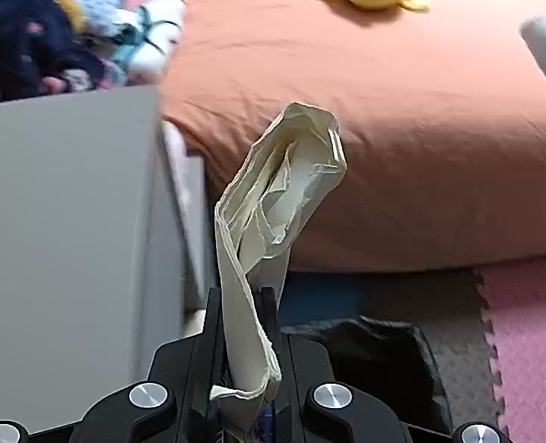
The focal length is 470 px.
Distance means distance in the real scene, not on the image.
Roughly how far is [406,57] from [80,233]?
784 millimetres

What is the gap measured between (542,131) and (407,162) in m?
0.30

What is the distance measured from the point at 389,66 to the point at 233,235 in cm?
82.3

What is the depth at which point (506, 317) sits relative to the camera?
101.8 cm

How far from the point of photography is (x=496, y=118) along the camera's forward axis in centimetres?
78.4

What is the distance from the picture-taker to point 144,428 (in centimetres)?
7.2

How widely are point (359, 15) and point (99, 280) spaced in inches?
35.63

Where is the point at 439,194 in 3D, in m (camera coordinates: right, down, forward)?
(0.314, -0.048, 0.847)

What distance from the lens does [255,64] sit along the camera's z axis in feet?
2.65

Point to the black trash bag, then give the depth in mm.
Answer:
[387, 362], 804 mm

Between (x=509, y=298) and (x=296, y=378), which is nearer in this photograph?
(x=296, y=378)

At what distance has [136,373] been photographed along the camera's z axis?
0.20 meters

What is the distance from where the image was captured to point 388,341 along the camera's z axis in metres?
0.77

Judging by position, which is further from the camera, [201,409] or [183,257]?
[183,257]

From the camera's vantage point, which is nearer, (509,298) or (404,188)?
(404,188)

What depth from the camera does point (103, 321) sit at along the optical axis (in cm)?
20.8

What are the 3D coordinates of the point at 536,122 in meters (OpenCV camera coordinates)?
(0.512, -0.184, 0.792)

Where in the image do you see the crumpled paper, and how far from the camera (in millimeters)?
[280, 203], 96 millimeters

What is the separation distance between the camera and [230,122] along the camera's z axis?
734 mm
